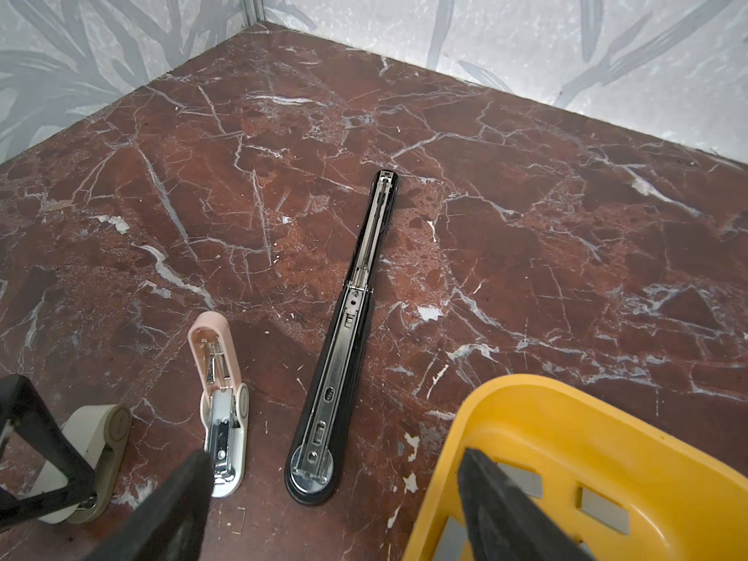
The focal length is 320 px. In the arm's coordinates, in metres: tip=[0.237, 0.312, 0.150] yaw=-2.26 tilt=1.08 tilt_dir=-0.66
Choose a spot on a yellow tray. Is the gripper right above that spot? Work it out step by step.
Yellow tray: at (527, 388)
Going straight down, the gripper lands at: (342, 495)
Offset right in the image ≈ 0.109 m
Offset up in the image ≈ 0.043 m
Image right, in the arm's axes = (cos(yaw), sin(yaw)) = (cos(-2.26), sin(-2.26)) = (-0.636, -0.772)
Image up, in the arm's axes = (-sin(yaw), cos(yaw)) = (0.772, -0.636)
Move = offset right × image right + offset up × image up = 0.109 × (-0.636, -0.772) + 0.043 × (0.772, -0.636) = (-0.036, -0.111) m
New position = tip + move = (0.237, 0.312) + (-0.036, -0.111) = (0.201, 0.201) m
Distance to move = √((-0.036)² + (-0.111)²) = 0.117 m
Lined up (within 0.02 m)? 0.117 ≥ 0.02, so no
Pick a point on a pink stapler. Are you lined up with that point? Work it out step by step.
Pink stapler: at (220, 427)
Going straight down, the gripper lands at: (342, 495)
Offset right in the image ≈ -0.082 m
Offset up in the image ≈ 0.037 m
Image right, in the arm's axes = (cos(yaw), sin(yaw)) = (cos(-2.26), sin(-2.26)) = (-0.636, -0.772)
Image up, in the arm's axes = (-sin(yaw), cos(yaw)) = (0.772, -0.636)
Move = offset right × image right + offset up × image up = -0.082 × (-0.636, -0.772) + 0.037 × (0.772, -0.636) = (0.081, 0.040) m
New position = tip + move = (0.237, 0.312) + (0.081, 0.040) = (0.318, 0.352) m
Distance to move = √(0.081² + 0.040²) = 0.090 m
Lined up (within 0.02 m)? 0.090 ≥ 0.02, so no
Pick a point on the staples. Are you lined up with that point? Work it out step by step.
Staples: at (604, 510)
Going straight down, the gripper lands at: (342, 495)
Offset right in the image ≈ 0.161 m
Offset up in the image ≈ -0.010 m
Image right, in the arm's axes = (cos(yaw), sin(yaw)) = (cos(-2.26), sin(-2.26)) = (-0.636, -0.772)
Image up, in the arm's axes = (-sin(yaw), cos(yaw)) = (0.772, -0.636)
Move = offset right × image right + offset up × image up = 0.161 × (-0.636, -0.772) + (-0.010) × (0.772, -0.636) = (-0.110, -0.118) m
New position = tip + move = (0.237, 0.312) + (-0.110, -0.118) = (0.127, 0.194) m
Distance to move = √((-0.110)² + (-0.118)²) = 0.161 m
Lined up (within 0.02 m)? 0.161 ≥ 0.02, so no
